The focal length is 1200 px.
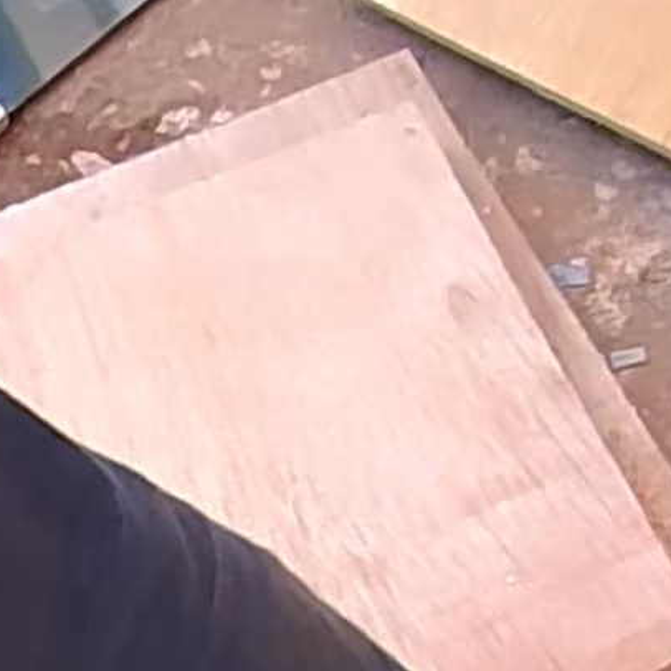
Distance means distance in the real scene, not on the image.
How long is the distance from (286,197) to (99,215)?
106 mm

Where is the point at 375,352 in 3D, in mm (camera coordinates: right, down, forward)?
(19, 8, 555)

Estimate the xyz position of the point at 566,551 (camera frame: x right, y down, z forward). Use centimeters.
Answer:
(9.6, 9.0, 49.7)

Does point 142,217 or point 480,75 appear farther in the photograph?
point 480,75

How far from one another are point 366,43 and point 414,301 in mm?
288

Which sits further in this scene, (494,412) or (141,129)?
(141,129)

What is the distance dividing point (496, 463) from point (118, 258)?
21.7 centimetres

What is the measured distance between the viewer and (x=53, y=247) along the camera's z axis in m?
0.623

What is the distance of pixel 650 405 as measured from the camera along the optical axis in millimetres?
635

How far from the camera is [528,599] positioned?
1.610ft

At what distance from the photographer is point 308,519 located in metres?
0.524

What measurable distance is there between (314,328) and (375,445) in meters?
0.067

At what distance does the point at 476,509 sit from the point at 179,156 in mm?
288

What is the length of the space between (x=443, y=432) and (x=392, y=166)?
148 mm

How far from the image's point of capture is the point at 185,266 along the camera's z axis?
23.40 inches

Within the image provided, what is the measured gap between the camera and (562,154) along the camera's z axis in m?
0.734

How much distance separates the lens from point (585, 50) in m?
0.708

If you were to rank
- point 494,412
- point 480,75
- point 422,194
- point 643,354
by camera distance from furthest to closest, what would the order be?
point 480,75
point 643,354
point 422,194
point 494,412

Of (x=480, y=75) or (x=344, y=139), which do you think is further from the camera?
(x=480, y=75)

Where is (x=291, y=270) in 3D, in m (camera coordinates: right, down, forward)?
(-0.021, -0.031, 0.582)

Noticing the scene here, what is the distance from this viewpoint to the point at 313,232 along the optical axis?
59.1cm

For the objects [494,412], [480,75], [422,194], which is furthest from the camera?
[480,75]

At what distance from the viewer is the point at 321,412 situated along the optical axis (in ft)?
1.792
